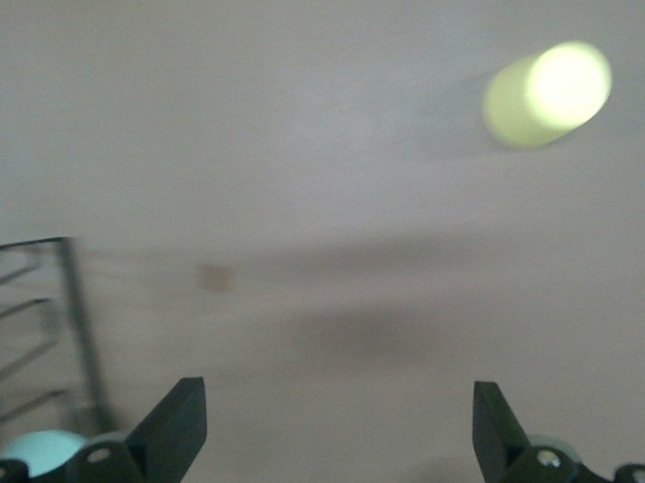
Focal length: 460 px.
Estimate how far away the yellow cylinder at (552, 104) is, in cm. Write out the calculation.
Real size ≈ 6.1 cm
Endpoints: (528, 56), (566, 132)
Size in the image = √((566 − 528)² + (132 − 56)²) = 85 px
Distance from the camera = focal length × real size ÷ size in the image = 460 × 6.1 ÷ 85 = 33.0 cm
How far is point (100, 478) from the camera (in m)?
0.098
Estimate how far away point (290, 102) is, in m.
0.398
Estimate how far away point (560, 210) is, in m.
0.404
